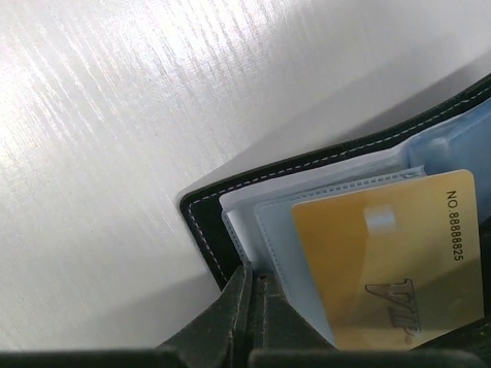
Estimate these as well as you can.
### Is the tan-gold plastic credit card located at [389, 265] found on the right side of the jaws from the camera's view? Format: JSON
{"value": true}

